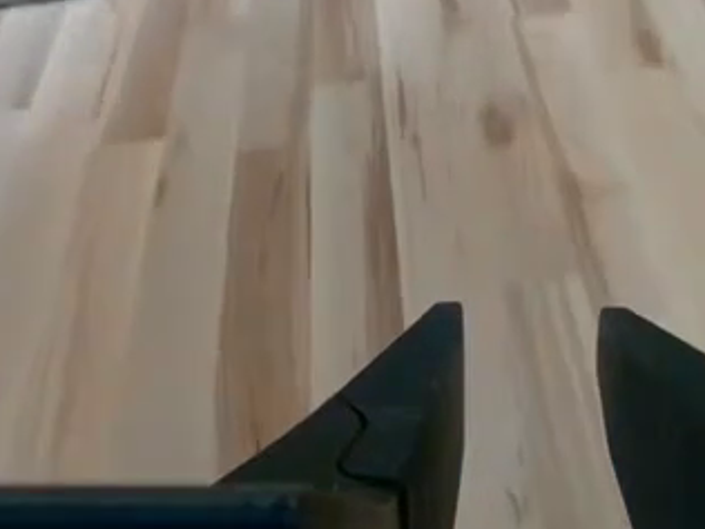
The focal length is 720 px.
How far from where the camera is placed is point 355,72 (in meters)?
0.457

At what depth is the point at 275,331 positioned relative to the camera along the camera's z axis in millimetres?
355

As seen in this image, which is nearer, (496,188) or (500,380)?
(500,380)

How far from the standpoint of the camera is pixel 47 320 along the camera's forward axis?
38.1cm

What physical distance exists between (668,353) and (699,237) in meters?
0.294

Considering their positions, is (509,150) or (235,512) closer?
(235,512)

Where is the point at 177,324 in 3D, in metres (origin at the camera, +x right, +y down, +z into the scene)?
(-0.082, 0.028, 0.367)

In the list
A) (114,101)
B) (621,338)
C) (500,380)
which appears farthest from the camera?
(114,101)

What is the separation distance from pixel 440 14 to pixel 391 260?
0.672 ft

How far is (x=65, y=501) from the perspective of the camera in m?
0.039

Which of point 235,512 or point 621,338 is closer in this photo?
point 235,512

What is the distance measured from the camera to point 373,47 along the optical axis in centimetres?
47.0

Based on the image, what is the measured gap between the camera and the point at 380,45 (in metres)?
0.469

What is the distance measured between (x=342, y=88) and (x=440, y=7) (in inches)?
3.92

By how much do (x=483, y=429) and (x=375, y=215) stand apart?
13.1 centimetres

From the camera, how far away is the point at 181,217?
0.407 meters

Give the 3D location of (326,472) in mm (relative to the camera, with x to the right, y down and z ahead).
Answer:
(-2, 17, 62)

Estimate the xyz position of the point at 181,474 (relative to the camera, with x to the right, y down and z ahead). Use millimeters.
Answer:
(-69, 87, 322)

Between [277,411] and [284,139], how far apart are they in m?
0.171

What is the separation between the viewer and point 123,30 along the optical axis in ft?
1.708

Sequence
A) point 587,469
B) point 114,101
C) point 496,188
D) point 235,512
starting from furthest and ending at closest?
point 114,101 > point 496,188 > point 587,469 > point 235,512

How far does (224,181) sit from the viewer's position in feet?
1.373

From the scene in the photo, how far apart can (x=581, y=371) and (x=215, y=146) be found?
0.814 ft
